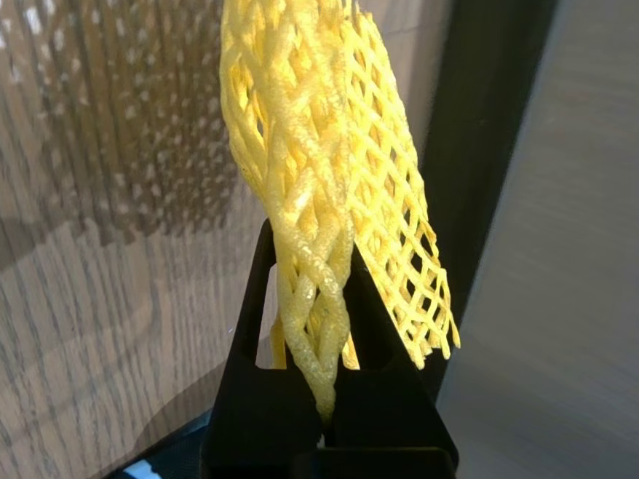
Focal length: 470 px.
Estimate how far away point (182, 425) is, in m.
0.278
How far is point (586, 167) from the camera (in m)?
0.291
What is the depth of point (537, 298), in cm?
35.3
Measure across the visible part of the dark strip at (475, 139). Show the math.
Physical span ≈ 6.0 cm
Edge pixels: (429, 126), (512, 151)
Apparent span = √((512 − 429)² + (151 − 126)²) = 87 px
